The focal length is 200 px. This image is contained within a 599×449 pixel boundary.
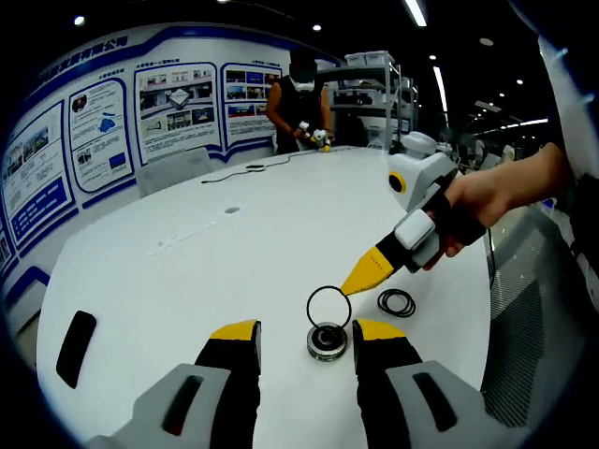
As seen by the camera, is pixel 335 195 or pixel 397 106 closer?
pixel 335 195

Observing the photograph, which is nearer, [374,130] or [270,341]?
[270,341]

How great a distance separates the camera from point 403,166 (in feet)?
0.613

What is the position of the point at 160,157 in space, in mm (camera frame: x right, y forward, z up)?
(-1439, 1506, 723)

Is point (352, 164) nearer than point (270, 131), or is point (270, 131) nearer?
point (352, 164)

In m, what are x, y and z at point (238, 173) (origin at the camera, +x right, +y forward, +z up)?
(-0.309, 0.865, 0.263)

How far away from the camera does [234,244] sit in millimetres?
366

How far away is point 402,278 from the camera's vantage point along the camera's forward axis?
270mm

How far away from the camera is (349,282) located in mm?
164

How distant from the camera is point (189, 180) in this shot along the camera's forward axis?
2.893 feet

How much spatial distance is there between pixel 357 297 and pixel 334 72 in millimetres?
2794

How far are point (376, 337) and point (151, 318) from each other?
0.294 meters

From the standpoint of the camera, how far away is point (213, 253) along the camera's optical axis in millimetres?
340

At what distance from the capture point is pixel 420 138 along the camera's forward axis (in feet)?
0.578

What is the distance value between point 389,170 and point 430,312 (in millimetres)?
192

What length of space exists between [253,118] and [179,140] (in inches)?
38.19

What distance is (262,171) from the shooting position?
88.2 cm

